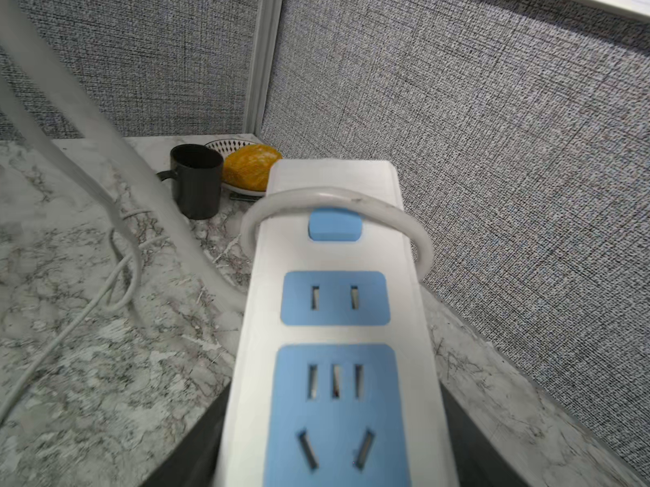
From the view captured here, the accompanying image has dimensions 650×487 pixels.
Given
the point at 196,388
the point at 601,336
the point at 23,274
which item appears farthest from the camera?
the point at 601,336

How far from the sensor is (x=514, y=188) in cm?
41.6

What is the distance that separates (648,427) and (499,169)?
1.267ft

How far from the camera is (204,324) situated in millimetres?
376

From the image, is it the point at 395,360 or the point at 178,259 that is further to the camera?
the point at 178,259

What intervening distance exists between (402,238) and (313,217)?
0.111 ft

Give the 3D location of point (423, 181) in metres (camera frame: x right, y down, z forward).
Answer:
(0.191, -0.113, 0.515)

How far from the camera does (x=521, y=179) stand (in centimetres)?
40.6

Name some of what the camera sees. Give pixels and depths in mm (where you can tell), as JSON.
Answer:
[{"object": "blue button", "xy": [334, 226], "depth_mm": 100}, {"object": "grey-white cord", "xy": [335, 198]}, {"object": "black mug", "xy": [196, 181], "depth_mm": 478}]

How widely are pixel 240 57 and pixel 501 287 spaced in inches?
31.96

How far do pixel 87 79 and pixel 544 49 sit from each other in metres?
0.830

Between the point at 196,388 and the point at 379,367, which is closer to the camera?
the point at 379,367

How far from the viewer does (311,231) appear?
9.9 cm

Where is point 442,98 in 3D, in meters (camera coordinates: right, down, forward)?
(0.208, -0.239, 0.467)

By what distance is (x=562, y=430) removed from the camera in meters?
0.423

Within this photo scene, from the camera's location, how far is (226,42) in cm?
69.5

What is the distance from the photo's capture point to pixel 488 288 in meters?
0.469

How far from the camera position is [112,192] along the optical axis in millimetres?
493
